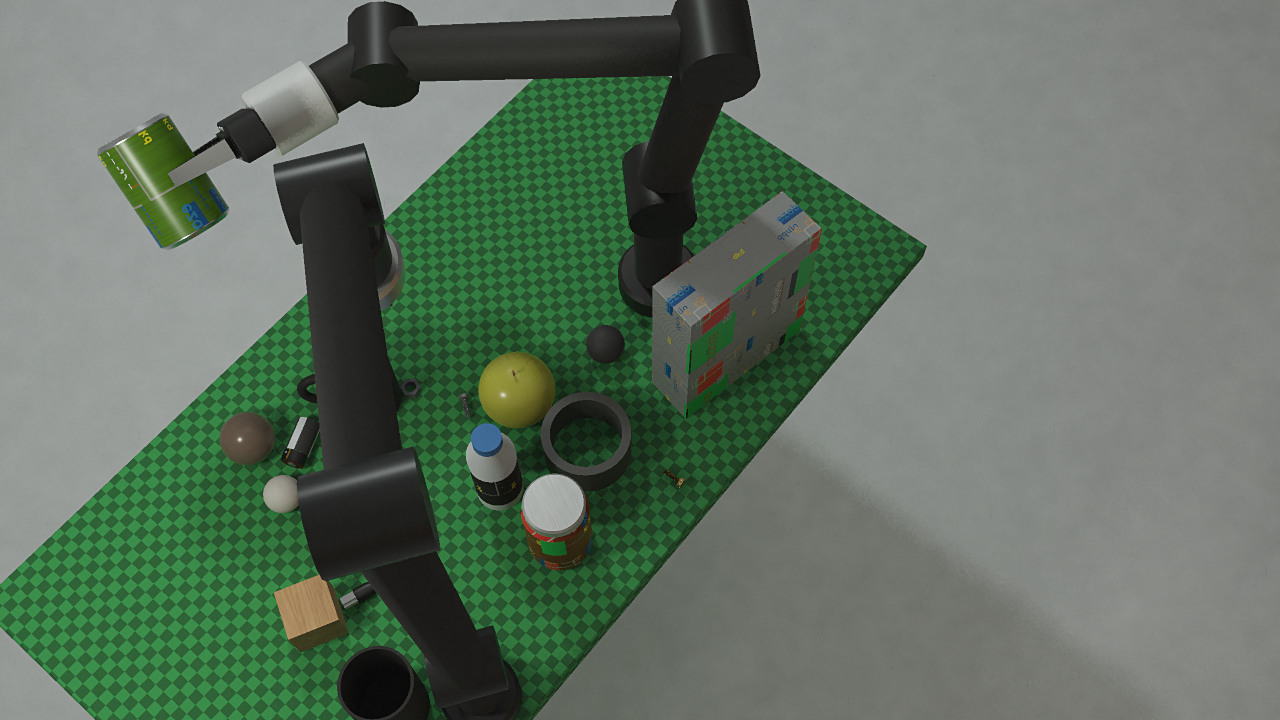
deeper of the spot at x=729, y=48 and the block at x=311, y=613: The block at x=311, y=613.
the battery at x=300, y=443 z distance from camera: 5 feet.
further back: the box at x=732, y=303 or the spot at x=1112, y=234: The spot at x=1112, y=234.
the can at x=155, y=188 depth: 4 feet.
